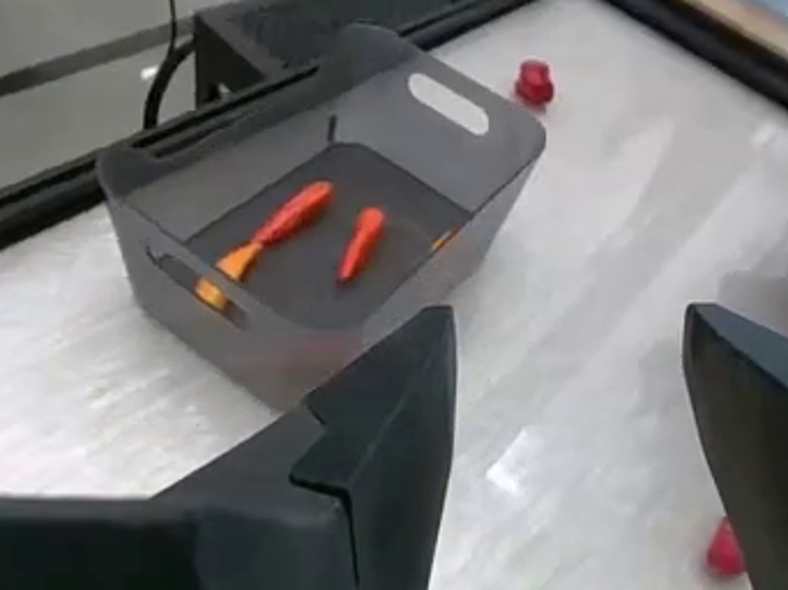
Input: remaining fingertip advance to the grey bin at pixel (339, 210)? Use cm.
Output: Approx. 31.4 centimetres
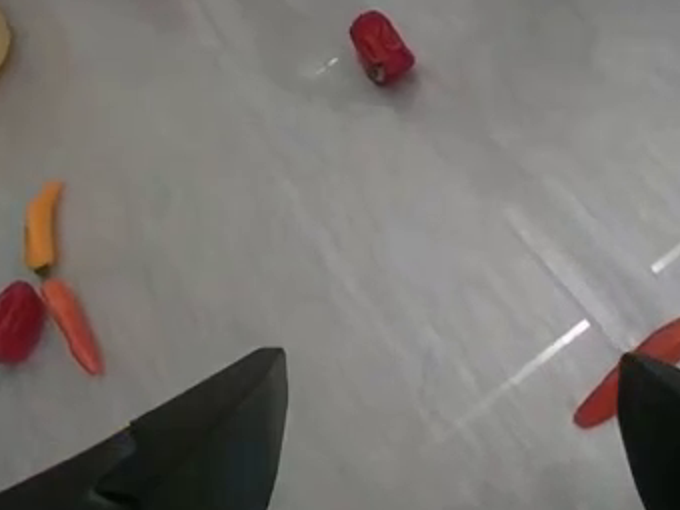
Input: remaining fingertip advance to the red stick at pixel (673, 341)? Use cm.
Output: Approx. 11.9 centimetres
